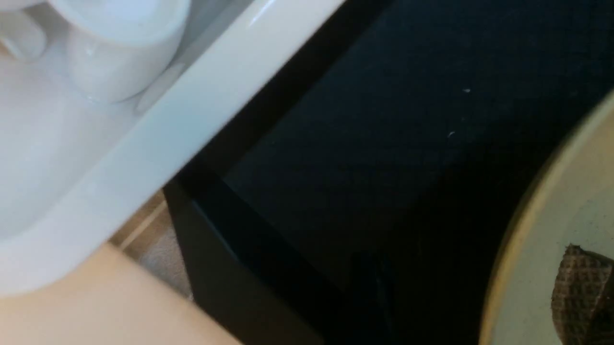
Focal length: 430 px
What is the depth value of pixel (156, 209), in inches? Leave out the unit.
7.3
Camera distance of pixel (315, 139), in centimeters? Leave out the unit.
18.6
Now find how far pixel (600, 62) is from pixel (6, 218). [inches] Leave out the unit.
9.1
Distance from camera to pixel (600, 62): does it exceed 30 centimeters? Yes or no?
no
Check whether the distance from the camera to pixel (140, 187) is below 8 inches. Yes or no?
yes
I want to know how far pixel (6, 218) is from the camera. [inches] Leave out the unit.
4.3
